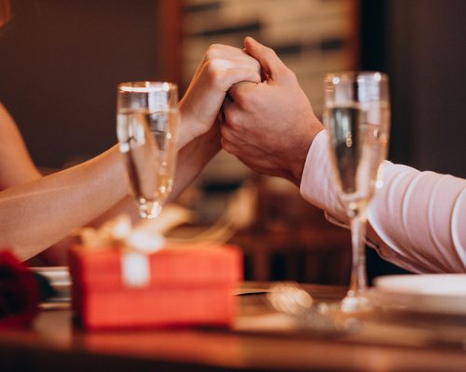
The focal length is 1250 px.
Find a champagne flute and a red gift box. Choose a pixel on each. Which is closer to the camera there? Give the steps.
Champagne flute: pixel (357, 157), depth ≈ 105.1 cm
Red gift box: pixel (162, 292), depth ≈ 93.4 cm
Depths: 93.4 < 105.1
Closer: red gift box
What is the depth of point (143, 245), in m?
0.937
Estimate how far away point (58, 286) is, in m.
1.263
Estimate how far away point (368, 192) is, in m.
1.048
